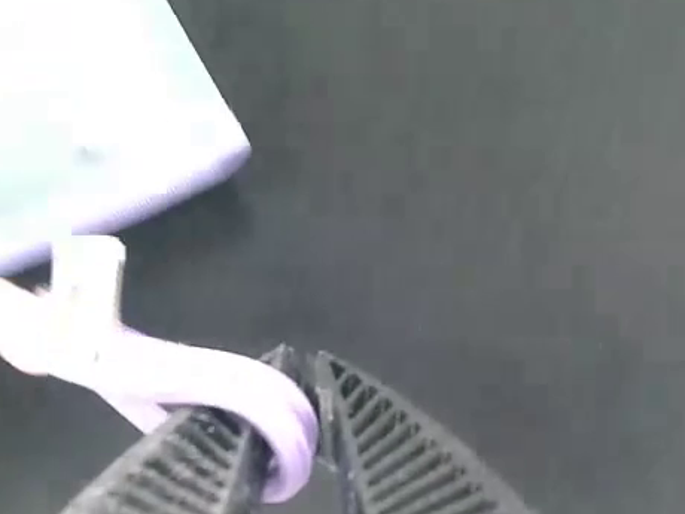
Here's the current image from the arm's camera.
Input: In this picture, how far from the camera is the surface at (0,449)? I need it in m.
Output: 0.230 meters
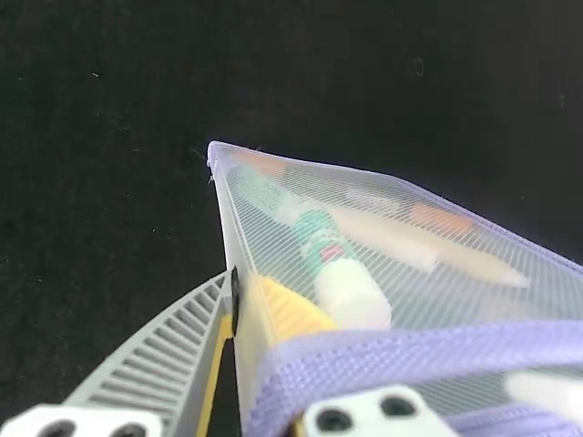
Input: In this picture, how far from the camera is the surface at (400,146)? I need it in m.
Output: 0.352 meters
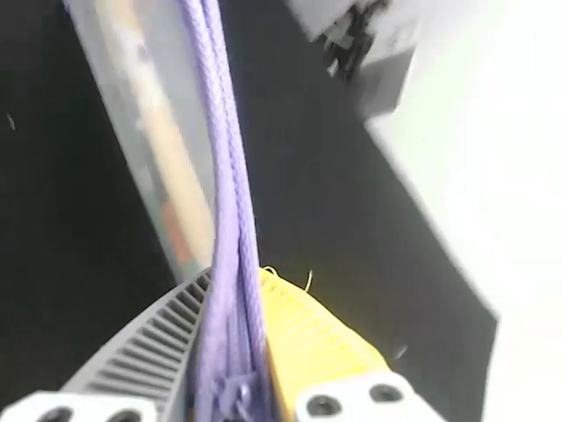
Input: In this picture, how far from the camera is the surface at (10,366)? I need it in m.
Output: 0.207 meters
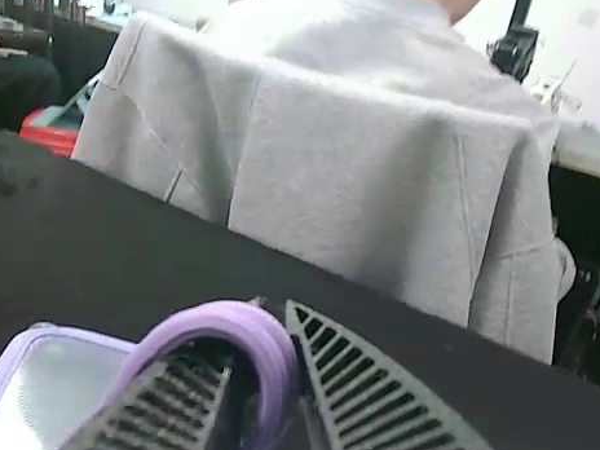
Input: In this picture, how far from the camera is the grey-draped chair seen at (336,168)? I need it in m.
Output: 0.549 meters
